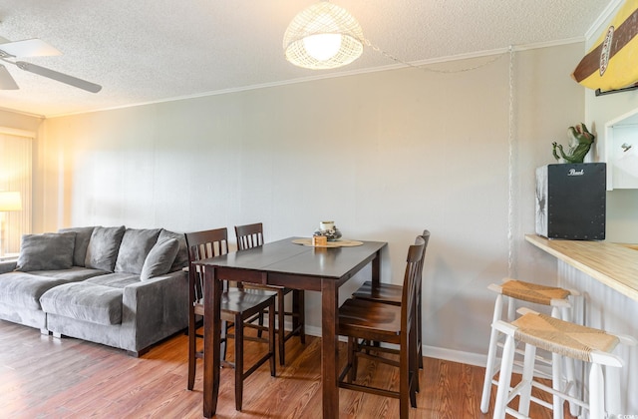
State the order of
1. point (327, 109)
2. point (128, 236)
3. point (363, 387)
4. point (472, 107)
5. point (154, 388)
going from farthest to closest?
point (128, 236)
point (327, 109)
point (472, 107)
point (154, 388)
point (363, 387)

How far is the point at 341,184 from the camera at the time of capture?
277 cm

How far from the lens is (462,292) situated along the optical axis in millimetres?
2416

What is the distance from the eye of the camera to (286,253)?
2082mm

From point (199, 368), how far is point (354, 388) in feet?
4.16

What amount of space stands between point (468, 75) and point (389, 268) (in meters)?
1.64

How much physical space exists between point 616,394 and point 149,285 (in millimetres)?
2857

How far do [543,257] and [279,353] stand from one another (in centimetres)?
204

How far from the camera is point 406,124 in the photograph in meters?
2.56

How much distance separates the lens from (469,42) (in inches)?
87.3

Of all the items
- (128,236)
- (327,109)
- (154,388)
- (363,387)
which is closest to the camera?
(363,387)

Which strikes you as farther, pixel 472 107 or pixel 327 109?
pixel 327 109

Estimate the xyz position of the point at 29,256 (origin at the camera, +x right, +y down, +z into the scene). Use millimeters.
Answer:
(-3016, 493, 3240)

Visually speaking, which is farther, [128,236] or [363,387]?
[128,236]

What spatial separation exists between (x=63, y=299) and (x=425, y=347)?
2976 mm

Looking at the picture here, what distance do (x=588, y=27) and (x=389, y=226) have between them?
1.86 metres

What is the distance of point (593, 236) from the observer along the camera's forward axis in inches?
73.4

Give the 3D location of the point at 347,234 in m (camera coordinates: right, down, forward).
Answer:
(0.25, 0.23, 2.75)

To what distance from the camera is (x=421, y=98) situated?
252 centimetres

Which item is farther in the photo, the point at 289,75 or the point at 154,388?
the point at 289,75

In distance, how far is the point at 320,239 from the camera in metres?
2.42

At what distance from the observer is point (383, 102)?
2.64m

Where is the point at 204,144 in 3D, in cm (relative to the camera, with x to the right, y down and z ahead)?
(-123, -70, 335)
